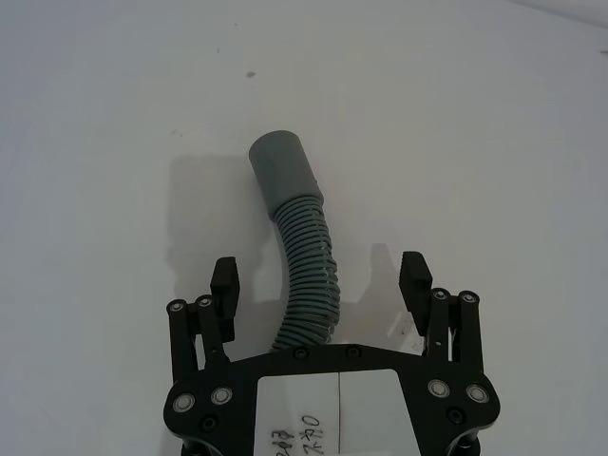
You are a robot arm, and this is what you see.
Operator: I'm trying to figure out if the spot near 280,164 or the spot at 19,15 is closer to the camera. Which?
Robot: the spot near 280,164
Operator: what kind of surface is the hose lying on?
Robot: It's on a plain, smooth, pale surface with a few small marks.
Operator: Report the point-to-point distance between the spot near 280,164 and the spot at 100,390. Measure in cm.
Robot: 12.8 centimeters
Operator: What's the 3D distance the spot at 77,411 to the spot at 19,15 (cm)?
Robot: 22.9 centimeters
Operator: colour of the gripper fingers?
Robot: Black
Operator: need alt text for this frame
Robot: A short ribbed grey-green hose with a smooth end lies between the open jaws of a robot gripper.
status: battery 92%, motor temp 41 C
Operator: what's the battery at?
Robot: 92%
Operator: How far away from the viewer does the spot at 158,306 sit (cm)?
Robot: 17.5 centimeters
